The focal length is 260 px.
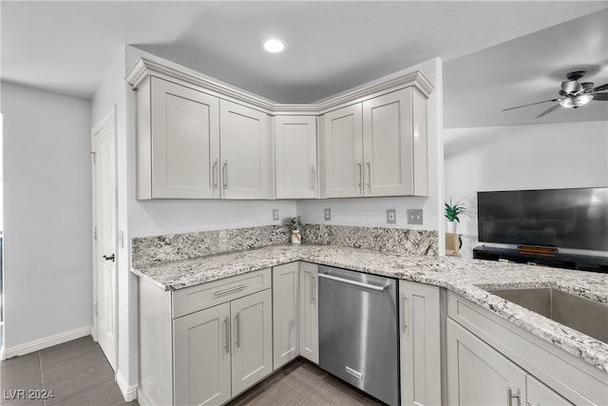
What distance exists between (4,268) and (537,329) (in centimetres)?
370

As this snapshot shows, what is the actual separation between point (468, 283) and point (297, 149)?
1704 millimetres

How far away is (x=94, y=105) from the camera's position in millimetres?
2564

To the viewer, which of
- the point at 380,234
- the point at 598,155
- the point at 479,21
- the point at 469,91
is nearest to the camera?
the point at 479,21

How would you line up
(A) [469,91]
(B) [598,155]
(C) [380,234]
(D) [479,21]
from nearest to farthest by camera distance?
1. (D) [479,21]
2. (C) [380,234]
3. (A) [469,91]
4. (B) [598,155]

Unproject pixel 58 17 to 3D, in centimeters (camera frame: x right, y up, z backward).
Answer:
(-146, 110, -151)

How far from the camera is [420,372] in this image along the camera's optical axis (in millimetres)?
1479

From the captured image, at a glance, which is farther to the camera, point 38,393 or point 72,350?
point 72,350

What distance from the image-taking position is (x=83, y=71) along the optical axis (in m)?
2.12

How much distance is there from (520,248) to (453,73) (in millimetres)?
3196

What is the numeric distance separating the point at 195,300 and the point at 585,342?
1640mm

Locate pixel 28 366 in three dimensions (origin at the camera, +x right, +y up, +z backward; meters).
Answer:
(-2.31, -1.37, -2.15)

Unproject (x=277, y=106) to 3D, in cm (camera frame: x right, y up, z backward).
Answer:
(-24, 91, -239)

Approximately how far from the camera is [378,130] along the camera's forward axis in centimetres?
202

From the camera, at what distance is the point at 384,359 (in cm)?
162

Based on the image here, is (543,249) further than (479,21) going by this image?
Yes

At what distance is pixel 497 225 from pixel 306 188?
3.64m

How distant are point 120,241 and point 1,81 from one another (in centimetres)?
185

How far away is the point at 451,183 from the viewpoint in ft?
15.2

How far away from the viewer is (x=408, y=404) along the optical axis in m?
1.52

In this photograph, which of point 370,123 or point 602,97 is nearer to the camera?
point 370,123

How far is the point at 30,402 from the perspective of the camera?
176cm

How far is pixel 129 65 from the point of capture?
181cm
